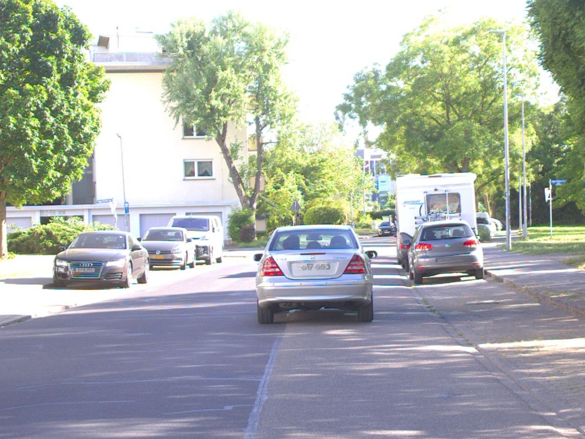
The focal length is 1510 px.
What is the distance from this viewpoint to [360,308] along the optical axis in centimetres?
2147

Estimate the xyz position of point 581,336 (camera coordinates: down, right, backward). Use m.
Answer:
(1.47, 3.66, -19.06)

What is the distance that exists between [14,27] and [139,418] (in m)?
40.8

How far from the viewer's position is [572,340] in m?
18.4

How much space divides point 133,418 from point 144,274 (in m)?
26.2

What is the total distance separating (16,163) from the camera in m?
54.1

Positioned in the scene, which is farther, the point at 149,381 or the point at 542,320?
the point at 542,320

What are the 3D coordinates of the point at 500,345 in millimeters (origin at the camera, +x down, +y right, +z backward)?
(1499, 2500, -18090)

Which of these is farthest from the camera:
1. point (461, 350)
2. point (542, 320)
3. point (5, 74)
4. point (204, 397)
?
point (5, 74)

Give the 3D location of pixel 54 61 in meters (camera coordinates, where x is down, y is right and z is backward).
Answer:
(-5.29, -8.03, -51.23)

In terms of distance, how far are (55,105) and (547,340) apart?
3511cm

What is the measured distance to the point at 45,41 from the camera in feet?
169

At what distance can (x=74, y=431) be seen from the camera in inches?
442

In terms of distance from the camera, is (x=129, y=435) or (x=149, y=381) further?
(x=149, y=381)

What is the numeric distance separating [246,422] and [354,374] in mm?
3524

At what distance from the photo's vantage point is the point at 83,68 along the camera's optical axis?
52528mm

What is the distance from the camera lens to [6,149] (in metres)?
57.7

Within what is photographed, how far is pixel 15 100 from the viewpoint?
2101 inches

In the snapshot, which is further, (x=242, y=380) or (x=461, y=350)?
(x=461, y=350)

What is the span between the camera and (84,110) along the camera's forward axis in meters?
52.5

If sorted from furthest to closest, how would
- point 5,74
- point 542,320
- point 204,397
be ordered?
point 5,74, point 542,320, point 204,397

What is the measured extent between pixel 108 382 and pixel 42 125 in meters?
36.2

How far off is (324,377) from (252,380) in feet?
2.43
